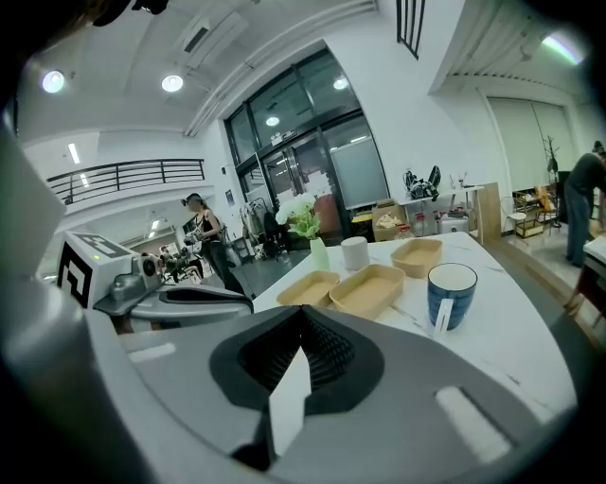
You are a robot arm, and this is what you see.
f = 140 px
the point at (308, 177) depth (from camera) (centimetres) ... 308.6
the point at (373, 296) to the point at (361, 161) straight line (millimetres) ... 2904
